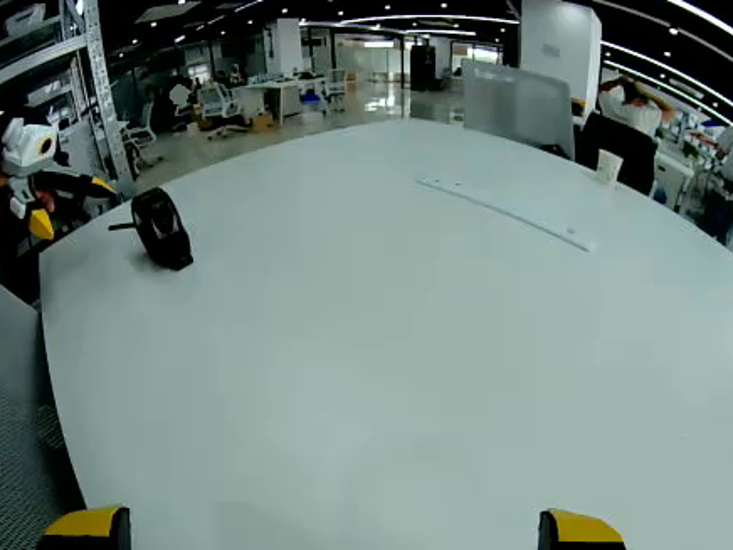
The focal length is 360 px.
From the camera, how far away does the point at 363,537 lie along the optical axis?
0.151 metres

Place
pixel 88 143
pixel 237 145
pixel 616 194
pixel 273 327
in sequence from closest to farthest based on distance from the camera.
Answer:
pixel 273 327, pixel 616 194, pixel 88 143, pixel 237 145

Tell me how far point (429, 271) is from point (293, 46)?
231.94 inches

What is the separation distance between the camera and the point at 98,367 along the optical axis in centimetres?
23.9

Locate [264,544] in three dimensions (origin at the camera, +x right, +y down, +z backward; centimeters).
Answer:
(-5.3, 14.2, -14.4)

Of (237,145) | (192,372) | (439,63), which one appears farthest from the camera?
(439,63)

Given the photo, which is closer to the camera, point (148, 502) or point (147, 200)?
point (148, 502)

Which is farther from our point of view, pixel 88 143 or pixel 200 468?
pixel 88 143

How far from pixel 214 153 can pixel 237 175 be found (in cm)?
324.0

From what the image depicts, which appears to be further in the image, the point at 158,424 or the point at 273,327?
the point at 273,327

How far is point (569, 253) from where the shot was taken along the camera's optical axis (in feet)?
1.288

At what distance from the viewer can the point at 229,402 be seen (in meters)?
0.220

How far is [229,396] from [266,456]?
57 millimetres

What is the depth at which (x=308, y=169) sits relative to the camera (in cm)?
60.5

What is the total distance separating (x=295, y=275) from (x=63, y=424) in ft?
0.841

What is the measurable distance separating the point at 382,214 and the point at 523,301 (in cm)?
21.2

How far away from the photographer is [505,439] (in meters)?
0.200

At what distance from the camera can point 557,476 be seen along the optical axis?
0.176 metres

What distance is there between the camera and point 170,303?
12.15 inches

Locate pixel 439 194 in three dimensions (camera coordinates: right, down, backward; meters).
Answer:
(0.108, -0.121, -0.511)

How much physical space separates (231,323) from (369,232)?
0.193m

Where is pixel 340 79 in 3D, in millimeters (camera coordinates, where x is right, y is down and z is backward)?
(-315, -2943, -4751)

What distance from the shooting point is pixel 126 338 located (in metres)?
0.269
